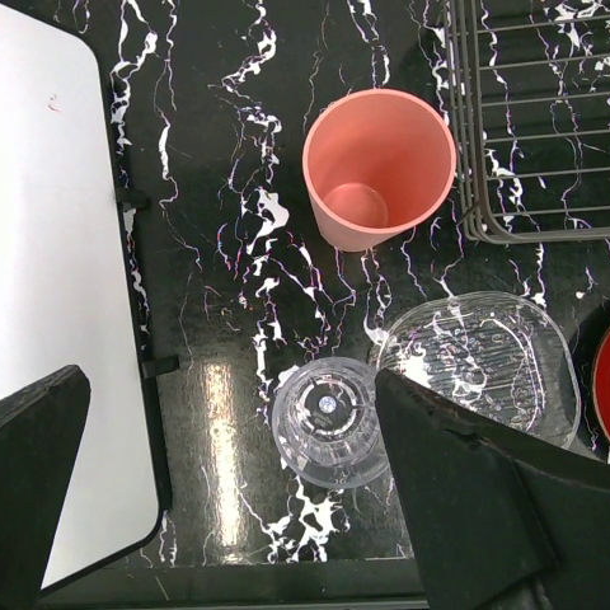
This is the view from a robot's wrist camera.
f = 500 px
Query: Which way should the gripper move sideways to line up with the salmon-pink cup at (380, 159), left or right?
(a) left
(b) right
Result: b
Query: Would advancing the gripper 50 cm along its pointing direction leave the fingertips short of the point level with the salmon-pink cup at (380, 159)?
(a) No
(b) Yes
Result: a
